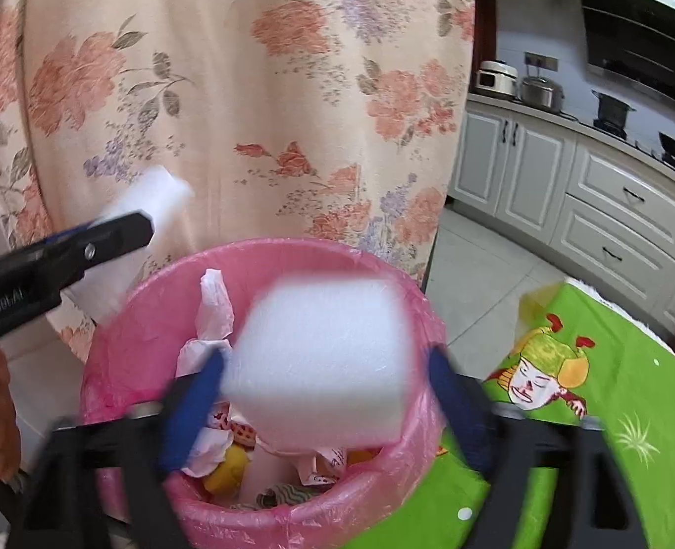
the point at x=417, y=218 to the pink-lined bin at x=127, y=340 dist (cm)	49.5
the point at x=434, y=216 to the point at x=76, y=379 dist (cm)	65.7
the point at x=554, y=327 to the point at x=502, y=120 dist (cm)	153.4
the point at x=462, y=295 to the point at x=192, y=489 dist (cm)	127.5
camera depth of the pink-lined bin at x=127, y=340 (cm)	19.4
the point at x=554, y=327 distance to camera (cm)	27.7
